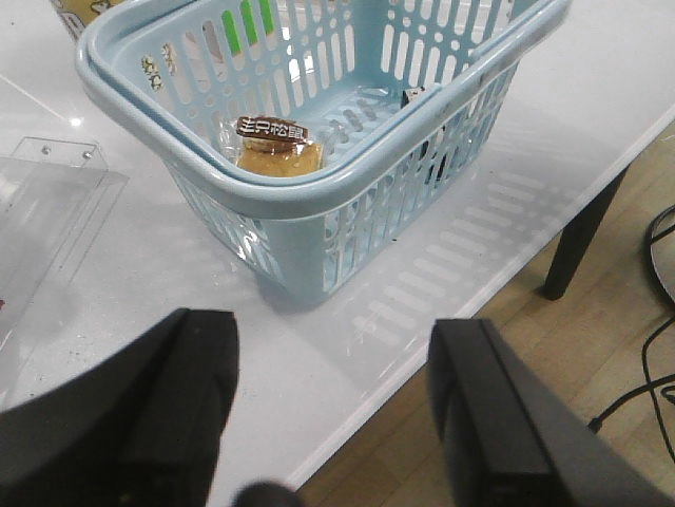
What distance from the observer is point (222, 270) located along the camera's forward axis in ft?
1.481

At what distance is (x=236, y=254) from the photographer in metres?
0.446

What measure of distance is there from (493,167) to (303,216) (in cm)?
30.3

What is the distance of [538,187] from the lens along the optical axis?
0.495m

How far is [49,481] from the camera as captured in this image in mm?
63

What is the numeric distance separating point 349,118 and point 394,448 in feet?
2.630

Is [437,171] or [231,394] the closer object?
[231,394]

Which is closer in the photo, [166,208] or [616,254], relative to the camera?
[166,208]

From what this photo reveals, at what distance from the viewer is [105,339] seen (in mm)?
418

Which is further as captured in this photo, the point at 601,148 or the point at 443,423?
the point at 601,148

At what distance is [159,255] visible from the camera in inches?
18.27

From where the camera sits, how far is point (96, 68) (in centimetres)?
32.0

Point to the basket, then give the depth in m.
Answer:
(317,202), 0.263 m

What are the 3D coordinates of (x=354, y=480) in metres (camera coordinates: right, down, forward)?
(0.034, 0.509, 1.063)

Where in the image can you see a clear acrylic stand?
(47,211)

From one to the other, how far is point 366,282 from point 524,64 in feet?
1.119

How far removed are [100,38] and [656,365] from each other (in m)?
1.280

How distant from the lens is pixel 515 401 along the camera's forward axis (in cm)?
8.5

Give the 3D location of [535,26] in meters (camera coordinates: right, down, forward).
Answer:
(0.127, -0.131, 0.337)
